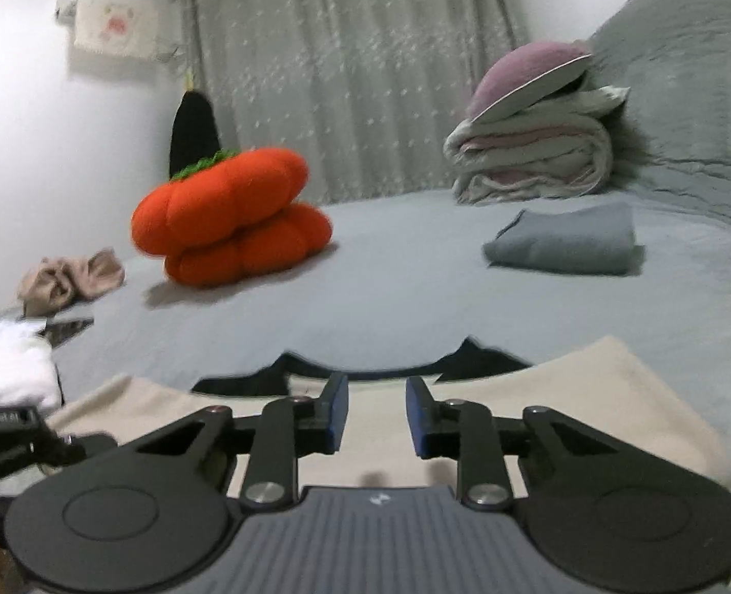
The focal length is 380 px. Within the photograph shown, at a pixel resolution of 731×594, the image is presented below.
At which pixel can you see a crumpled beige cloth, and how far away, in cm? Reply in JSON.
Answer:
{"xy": [72, 279], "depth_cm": 71.6}

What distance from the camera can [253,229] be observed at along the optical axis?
608mm

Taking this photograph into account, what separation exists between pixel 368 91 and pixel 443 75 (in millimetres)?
464

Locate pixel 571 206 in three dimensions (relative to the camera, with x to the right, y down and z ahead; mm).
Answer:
(467, -205, 763)

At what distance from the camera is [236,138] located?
228.4 centimetres

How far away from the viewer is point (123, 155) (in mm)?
1805

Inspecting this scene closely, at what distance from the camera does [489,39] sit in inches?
71.77

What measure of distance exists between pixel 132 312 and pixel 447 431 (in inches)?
25.50

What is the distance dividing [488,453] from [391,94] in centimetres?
234.5

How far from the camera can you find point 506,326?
318 millimetres

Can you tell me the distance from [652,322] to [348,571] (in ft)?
1.083

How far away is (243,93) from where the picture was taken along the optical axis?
2.182m

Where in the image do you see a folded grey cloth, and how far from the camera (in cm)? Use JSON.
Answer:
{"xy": [569, 249], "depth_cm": 37.7}

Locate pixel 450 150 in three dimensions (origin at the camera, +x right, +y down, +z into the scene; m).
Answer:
(0.222, -0.385, 0.940)

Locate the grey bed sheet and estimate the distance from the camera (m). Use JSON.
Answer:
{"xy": [400, 300], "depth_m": 0.426}

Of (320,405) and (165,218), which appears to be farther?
(165,218)

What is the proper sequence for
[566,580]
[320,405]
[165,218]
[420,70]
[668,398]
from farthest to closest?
[420,70] → [165,218] → [668,398] → [320,405] → [566,580]

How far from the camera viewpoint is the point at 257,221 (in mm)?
608

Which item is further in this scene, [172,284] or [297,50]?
[297,50]

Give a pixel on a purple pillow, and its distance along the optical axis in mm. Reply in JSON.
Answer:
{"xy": [523, 75], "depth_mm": 742}

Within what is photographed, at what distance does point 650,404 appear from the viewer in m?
0.148

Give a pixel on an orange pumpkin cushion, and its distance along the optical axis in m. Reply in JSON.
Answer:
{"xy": [231, 218], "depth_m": 0.553}
